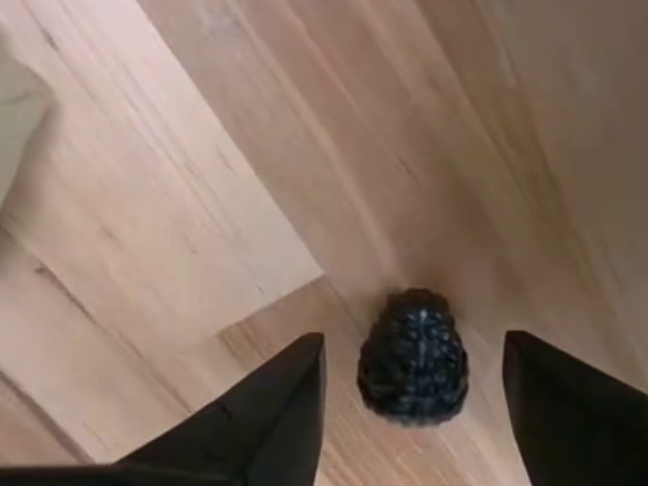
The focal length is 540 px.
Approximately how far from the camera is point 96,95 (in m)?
0.114

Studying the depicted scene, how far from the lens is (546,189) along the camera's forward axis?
107 millimetres

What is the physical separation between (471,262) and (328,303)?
0.115 feet

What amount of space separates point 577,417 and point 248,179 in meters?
0.079

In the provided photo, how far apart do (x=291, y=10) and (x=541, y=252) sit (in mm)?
70

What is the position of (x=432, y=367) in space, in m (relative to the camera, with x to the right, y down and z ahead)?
(0.022, 0.025, 0.106)

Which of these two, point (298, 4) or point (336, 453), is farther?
point (336, 453)

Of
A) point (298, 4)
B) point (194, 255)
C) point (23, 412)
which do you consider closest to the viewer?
point (298, 4)

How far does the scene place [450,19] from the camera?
0.099m

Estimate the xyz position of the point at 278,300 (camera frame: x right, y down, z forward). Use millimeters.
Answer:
(-10, 14, 128)

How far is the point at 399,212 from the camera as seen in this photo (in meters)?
0.115

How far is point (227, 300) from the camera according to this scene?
0.425 ft

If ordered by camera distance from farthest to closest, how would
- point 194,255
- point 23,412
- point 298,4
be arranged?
point 23,412, point 194,255, point 298,4

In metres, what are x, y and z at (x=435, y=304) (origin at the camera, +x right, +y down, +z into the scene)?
(0.023, 0.013, 0.110)

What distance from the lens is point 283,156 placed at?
0.378ft

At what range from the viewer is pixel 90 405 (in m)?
0.151

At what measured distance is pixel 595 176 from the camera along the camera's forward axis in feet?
0.347

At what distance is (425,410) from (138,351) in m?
0.076

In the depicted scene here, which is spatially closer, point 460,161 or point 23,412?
point 460,161

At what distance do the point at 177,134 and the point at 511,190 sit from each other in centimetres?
7.0

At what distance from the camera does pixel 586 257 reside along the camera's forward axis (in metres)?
0.112

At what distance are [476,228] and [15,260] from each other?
0.109 m
